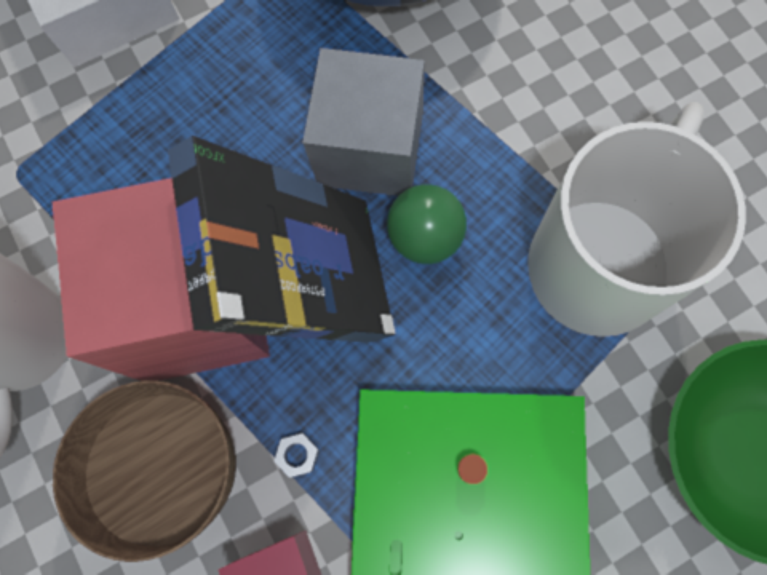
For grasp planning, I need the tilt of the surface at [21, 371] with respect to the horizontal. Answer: 85°
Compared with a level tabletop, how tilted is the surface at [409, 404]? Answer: 0°
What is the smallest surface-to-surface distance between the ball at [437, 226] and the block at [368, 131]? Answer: 5 millimeters
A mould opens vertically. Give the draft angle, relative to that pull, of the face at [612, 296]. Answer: 0°
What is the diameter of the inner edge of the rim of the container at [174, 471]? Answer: 80 millimeters
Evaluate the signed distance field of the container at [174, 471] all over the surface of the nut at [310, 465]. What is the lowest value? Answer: 19 millimeters
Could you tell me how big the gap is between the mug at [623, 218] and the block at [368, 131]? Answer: 73 millimeters
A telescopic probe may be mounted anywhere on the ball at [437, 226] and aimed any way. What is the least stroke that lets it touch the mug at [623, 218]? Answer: 37 millimeters
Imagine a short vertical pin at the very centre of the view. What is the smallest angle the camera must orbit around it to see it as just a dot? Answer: 15°
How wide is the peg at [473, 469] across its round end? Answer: 14 millimeters
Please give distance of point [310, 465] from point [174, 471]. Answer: 69 millimeters
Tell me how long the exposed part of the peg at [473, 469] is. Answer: 12 millimeters
